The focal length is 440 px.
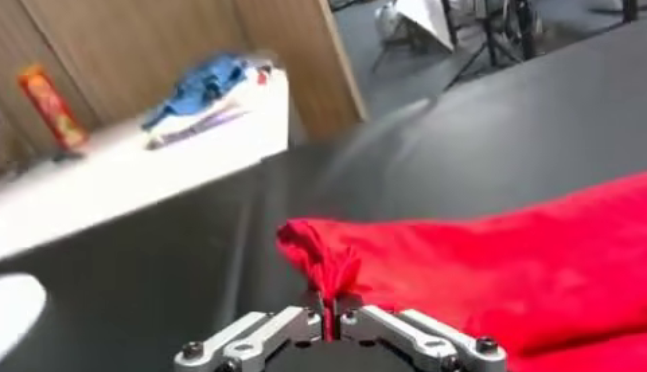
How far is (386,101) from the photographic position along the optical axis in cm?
267.3

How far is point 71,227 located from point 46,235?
0.054 meters

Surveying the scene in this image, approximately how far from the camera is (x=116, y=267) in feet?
1.573

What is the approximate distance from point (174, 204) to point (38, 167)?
71.0cm

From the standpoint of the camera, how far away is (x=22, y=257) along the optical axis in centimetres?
61.1

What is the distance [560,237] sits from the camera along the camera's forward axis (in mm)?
279

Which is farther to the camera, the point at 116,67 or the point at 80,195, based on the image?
the point at 116,67

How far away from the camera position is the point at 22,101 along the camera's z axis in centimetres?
117.3

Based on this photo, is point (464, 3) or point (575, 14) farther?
point (464, 3)

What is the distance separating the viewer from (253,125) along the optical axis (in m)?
0.735

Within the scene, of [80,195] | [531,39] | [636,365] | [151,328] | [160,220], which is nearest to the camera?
[636,365]

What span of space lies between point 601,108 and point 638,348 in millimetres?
248

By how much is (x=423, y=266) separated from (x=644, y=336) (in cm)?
12.0

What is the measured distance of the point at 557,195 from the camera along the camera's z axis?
330mm

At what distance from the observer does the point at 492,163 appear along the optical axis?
393mm

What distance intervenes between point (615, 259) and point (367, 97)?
8.728 feet

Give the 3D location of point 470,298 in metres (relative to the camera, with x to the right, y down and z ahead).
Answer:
(0.086, 0.067, 0.262)

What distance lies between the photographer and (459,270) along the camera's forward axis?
280mm

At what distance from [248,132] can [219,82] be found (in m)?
0.150

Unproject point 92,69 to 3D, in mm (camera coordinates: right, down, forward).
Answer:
(-633, -319, 1186)

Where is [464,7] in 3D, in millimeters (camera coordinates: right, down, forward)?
(963, -1221, 3066)

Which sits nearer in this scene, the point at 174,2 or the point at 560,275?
the point at 560,275

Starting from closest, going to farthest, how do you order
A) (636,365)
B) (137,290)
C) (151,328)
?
(636,365)
(151,328)
(137,290)
